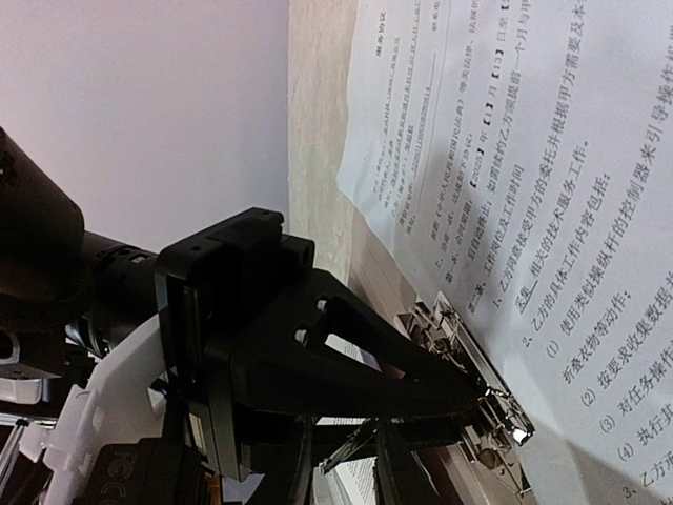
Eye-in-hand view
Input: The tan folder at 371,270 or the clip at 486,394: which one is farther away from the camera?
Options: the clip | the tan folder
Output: the tan folder
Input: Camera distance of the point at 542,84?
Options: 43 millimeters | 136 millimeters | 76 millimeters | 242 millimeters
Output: 76 millimeters
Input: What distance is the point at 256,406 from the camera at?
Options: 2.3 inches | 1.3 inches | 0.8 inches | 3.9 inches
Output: 3.9 inches
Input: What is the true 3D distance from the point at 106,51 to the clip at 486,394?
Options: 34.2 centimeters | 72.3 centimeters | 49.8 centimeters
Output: 72.3 centimeters
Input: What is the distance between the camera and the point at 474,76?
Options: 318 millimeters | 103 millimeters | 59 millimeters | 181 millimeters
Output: 103 millimeters
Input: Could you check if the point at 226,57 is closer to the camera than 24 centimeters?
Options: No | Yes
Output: No
